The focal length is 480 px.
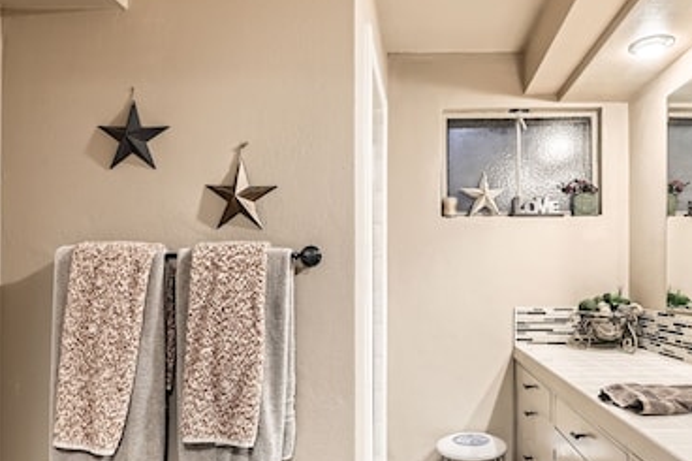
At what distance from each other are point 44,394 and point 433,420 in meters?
1.73

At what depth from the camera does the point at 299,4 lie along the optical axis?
1.45 metres

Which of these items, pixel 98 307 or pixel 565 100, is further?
pixel 565 100

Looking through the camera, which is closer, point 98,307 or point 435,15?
point 98,307

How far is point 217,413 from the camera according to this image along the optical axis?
1.24 meters

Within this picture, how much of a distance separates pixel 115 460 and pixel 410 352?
1543 mm

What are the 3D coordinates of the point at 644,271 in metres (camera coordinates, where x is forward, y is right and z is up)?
(2.23, 1.52, -0.21)

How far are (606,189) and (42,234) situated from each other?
2468 millimetres

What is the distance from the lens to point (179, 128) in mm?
1472

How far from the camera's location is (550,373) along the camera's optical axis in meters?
1.74

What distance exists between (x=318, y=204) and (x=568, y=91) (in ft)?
5.79

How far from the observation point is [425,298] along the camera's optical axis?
253cm

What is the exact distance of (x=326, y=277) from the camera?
4.42 ft

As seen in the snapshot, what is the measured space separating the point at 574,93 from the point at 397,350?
5.40ft

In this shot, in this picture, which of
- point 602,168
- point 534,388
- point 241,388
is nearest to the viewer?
point 241,388

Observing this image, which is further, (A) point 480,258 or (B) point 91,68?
(A) point 480,258

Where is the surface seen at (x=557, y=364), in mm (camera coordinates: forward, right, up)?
(1875, 902, -568)

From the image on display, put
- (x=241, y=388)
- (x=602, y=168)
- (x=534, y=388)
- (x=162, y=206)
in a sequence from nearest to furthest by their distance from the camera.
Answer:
(x=241, y=388), (x=162, y=206), (x=534, y=388), (x=602, y=168)

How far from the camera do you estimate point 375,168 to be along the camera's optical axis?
2.36 metres

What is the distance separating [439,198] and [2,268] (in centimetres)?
184

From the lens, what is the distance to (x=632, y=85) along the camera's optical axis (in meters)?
2.33

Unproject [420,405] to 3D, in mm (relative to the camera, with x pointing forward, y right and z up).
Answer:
(2460, 409, -947)

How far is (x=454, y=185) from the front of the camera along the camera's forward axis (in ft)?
8.66
